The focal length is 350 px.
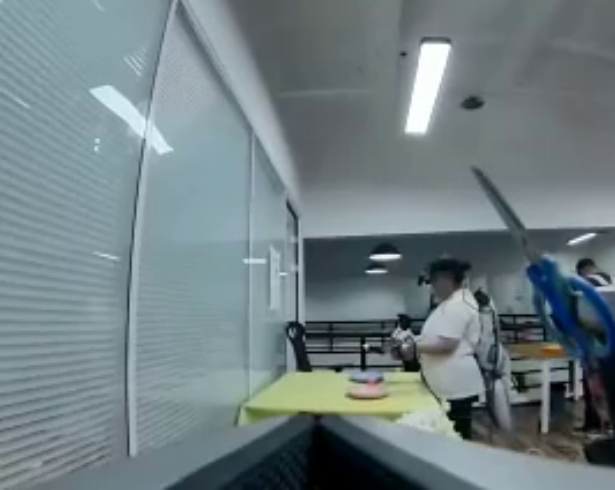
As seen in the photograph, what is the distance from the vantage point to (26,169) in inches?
22.47

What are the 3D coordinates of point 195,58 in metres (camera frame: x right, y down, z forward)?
(-0.472, -0.791, 1.342)

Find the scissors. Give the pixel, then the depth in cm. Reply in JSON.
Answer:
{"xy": [567, 306], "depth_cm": 19.6}

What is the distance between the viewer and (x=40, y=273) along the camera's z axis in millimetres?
600

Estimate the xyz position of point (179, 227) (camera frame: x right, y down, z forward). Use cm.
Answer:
(-45.8, -6.3, 120.3)

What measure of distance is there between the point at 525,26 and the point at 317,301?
4.885 metres

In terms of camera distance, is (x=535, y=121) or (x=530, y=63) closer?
(x=530, y=63)

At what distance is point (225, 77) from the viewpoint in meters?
1.662

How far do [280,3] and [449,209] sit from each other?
291.4cm

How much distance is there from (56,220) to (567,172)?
5.166m

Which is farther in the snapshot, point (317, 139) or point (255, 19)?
point (317, 139)

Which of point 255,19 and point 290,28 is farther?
point 290,28

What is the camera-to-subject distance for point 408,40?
3090mm

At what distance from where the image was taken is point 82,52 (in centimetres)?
70.1

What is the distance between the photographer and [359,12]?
8.620 ft

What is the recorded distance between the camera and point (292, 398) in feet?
6.035

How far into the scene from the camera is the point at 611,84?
3290 millimetres

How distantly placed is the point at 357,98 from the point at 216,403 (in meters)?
3.539
